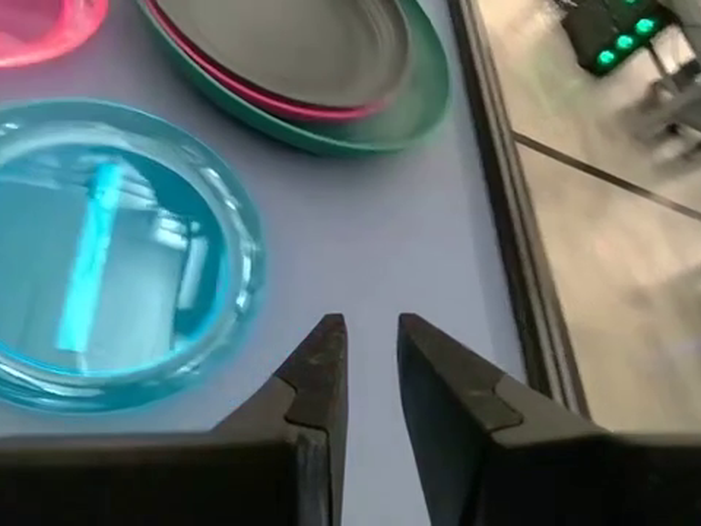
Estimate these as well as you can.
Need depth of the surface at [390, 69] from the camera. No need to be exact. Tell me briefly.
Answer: Along the camera's viewing axis, the surface at [390, 69] is 35 centimeters out.
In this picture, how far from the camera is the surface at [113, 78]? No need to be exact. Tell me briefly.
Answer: The distance between the lens and the surface at [113, 78] is 28 centimeters.
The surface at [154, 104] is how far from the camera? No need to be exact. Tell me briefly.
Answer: The surface at [154, 104] is at a depth of 28 centimeters.
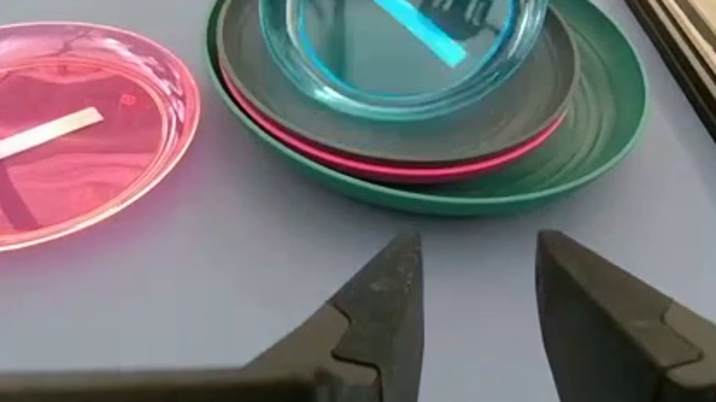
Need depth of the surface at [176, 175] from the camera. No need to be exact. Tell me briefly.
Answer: Along the camera's viewing axis, the surface at [176, 175] is 29 centimeters out.
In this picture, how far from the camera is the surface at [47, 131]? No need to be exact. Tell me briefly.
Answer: The distance between the lens and the surface at [47, 131] is 29 centimeters.
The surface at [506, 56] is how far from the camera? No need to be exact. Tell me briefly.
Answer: The surface at [506, 56] is at a depth of 30 centimeters.
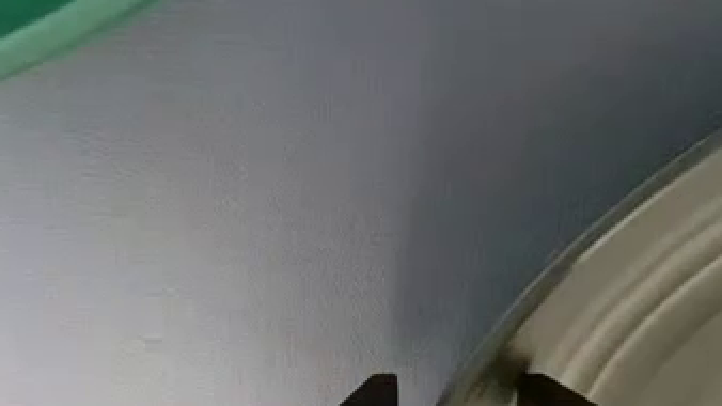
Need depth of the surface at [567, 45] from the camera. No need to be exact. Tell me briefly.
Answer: Along the camera's viewing axis, the surface at [567, 45] is 9 centimeters out.
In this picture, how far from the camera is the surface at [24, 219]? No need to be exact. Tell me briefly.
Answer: The distance between the lens and the surface at [24, 219] is 11 centimeters.
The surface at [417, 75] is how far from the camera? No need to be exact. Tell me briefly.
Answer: The surface at [417, 75] is at a depth of 9 centimeters.
